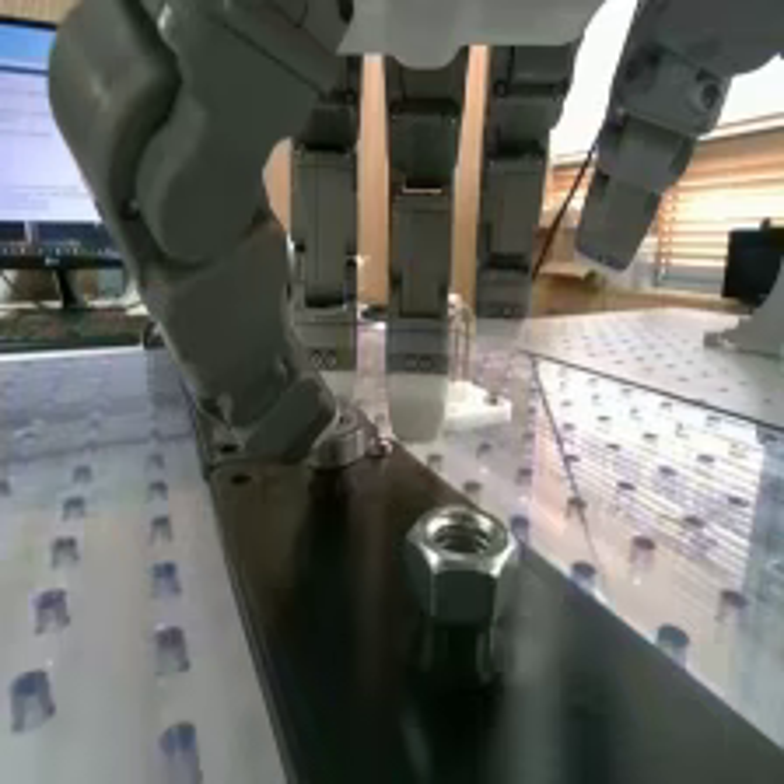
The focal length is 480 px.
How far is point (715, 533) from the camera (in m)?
0.144
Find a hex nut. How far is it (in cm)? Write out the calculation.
Position in the image: (460, 561)
Opposite edges: (407, 567), (516, 567)
Size in pixels = 516 - 407 = 109 px
Real size ~ 1.9 cm
Depth = focal length * real size / size in pixels = 480 * 1.9 / 109 = 8.4 cm
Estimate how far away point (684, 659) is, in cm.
10.0
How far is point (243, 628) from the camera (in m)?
0.105
